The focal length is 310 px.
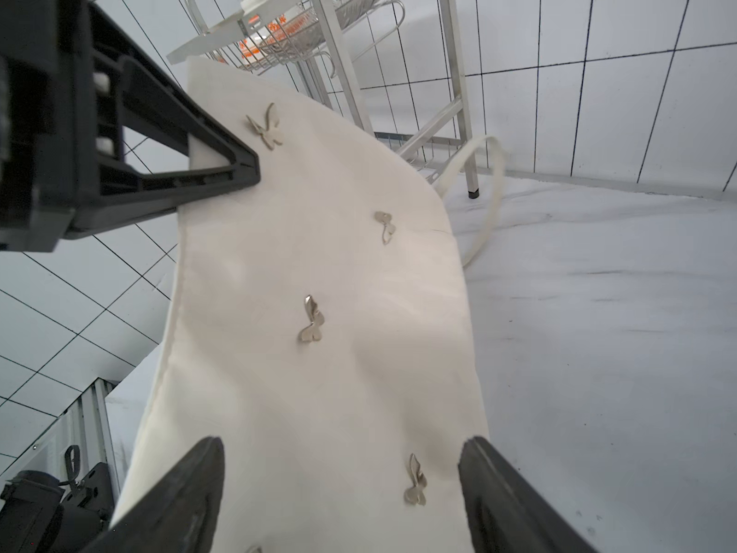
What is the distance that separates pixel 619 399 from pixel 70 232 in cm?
38.9

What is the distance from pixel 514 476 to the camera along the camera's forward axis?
79 mm

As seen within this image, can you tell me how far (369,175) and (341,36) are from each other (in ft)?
0.483

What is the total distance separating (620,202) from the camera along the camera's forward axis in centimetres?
41.9

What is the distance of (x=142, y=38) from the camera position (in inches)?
19.02

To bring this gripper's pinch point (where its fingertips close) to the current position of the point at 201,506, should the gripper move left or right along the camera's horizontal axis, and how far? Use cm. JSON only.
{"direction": "left", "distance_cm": 3.6}

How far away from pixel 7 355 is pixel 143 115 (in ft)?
2.222

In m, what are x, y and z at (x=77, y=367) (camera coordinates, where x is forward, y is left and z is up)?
(0.556, 0.569, -0.166)

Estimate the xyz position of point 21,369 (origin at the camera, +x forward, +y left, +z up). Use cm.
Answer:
(49.8, 61.9, -15.5)

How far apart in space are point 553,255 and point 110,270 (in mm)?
732

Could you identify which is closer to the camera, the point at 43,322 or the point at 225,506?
the point at 225,506

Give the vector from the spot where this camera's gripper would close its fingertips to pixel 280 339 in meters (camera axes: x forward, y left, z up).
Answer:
(0.060, 0.038, 0.021)

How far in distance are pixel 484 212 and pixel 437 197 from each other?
0.262 m

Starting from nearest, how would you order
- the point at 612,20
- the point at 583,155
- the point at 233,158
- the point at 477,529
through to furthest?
the point at 477,529, the point at 233,158, the point at 612,20, the point at 583,155

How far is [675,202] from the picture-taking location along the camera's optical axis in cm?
39.4

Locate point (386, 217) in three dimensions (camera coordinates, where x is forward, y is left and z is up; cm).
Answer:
(23.1, -1.2, 4.0)

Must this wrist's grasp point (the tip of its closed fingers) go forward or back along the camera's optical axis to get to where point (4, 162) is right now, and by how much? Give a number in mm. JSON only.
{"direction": "back", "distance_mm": 20}

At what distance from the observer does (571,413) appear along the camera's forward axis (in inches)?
11.67

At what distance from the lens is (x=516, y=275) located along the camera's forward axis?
0.404 meters

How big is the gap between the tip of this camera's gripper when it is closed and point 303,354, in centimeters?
7.7

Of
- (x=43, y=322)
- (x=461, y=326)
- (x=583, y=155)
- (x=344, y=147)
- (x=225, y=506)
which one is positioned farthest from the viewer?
(x=43, y=322)

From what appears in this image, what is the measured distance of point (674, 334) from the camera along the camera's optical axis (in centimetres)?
31.0

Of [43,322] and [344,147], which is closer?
[344,147]

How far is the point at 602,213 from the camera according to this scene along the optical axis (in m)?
0.418

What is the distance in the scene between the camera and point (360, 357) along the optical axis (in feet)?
0.637

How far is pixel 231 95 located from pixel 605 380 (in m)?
0.369
